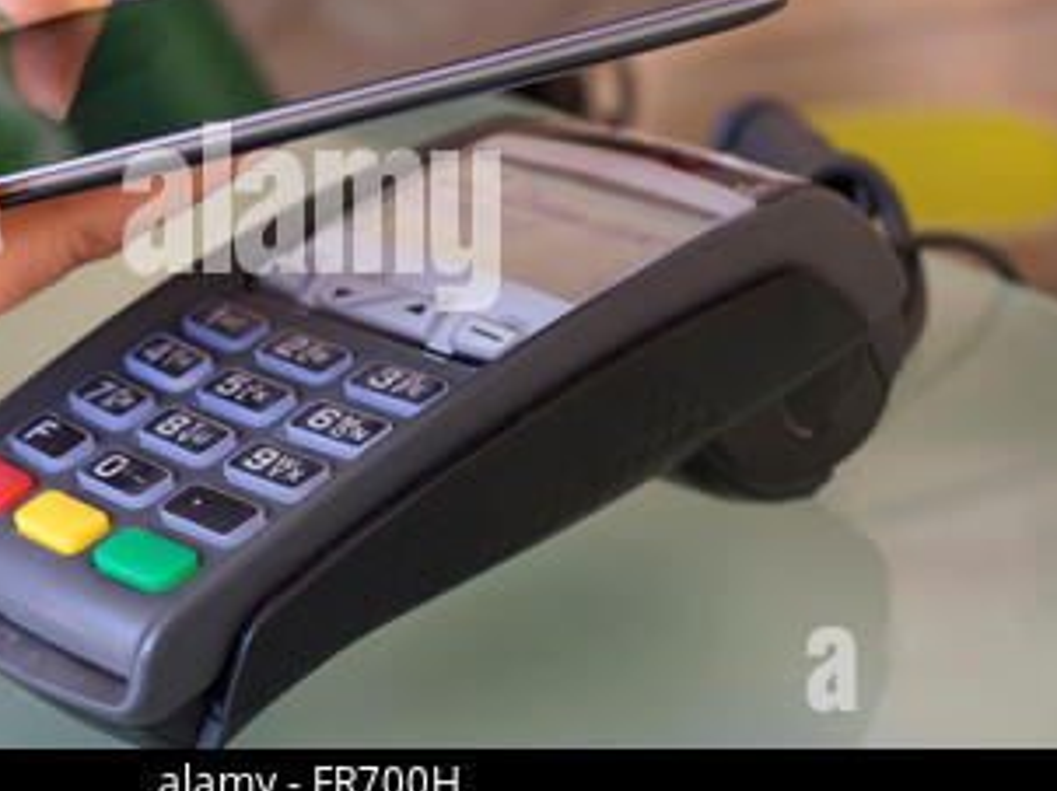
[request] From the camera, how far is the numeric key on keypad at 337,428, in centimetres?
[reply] I'd say 41.9 cm.
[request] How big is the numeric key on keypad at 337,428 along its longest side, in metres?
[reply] It's about 0.014 m long.
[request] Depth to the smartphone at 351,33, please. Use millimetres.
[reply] The depth is 460 mm.
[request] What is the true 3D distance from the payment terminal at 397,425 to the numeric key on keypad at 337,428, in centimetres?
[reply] I get 0.9 cm.
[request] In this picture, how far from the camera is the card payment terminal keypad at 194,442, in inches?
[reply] Around 16.6 in.
